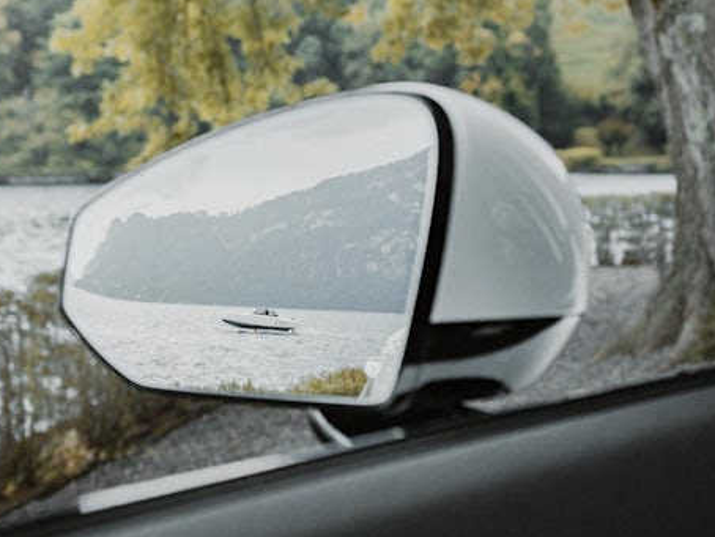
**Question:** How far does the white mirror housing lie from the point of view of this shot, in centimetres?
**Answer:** Approximately 75.7 cm

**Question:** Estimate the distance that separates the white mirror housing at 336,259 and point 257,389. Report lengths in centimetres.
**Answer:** Approximately 7.2 cm

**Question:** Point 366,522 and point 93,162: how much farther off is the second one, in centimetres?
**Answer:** Approximately 36.5 cm

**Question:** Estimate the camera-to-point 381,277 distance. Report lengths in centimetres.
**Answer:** Approximately 77.3 cm

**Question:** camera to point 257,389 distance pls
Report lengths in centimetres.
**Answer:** Approximately 75.7 cm

